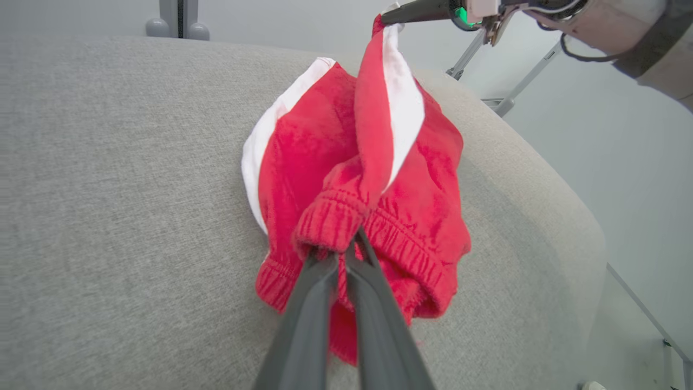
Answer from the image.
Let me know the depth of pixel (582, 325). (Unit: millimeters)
263 mm
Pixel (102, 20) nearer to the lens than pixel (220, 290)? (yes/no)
no
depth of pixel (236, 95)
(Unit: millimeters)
238 mm
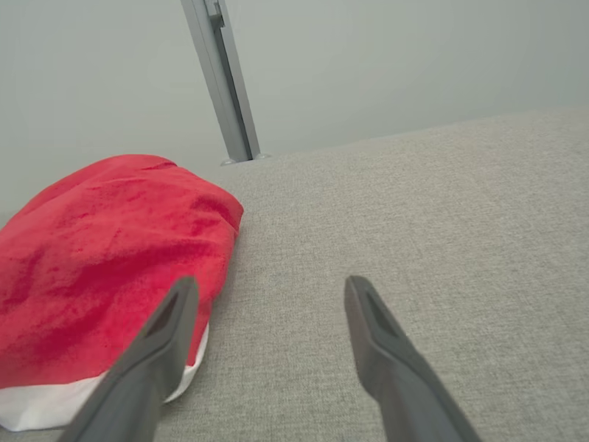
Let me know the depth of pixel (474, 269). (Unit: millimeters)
215 mm
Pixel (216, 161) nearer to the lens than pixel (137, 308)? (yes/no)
no
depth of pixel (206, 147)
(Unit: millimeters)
734 mm
